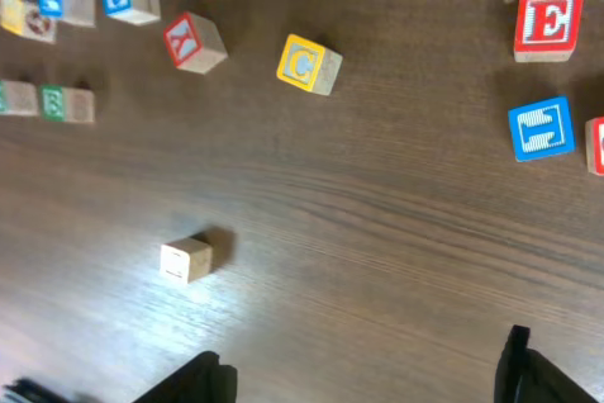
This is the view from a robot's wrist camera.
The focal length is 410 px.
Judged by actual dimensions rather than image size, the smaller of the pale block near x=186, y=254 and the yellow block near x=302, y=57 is the yellow block.
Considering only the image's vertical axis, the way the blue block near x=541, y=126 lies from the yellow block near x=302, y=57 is down.
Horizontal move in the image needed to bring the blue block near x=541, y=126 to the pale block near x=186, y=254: left.
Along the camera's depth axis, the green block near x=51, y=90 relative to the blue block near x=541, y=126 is farther.
